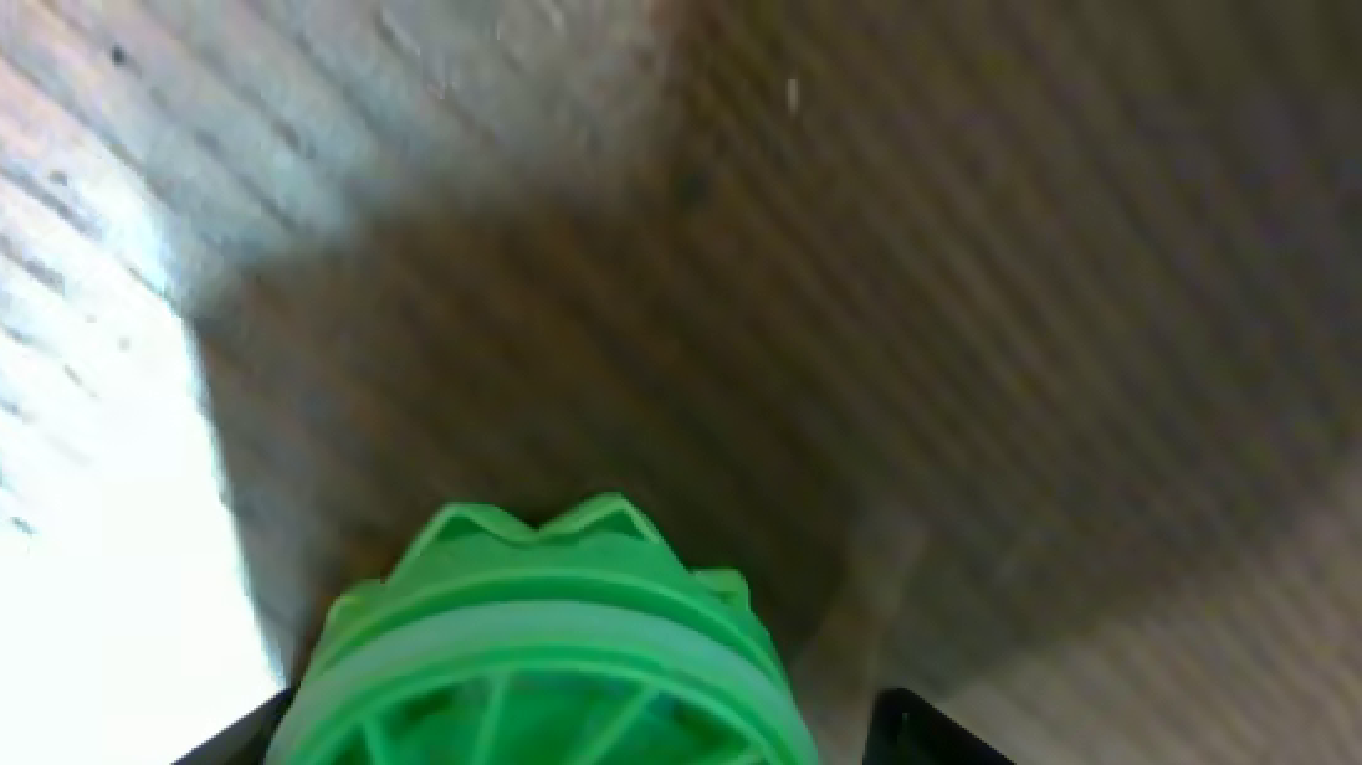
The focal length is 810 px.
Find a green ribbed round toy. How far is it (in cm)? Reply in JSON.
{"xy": [533, 671], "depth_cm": 6.5}
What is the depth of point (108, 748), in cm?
9.7
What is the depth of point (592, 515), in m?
0.08
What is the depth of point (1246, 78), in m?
0.07
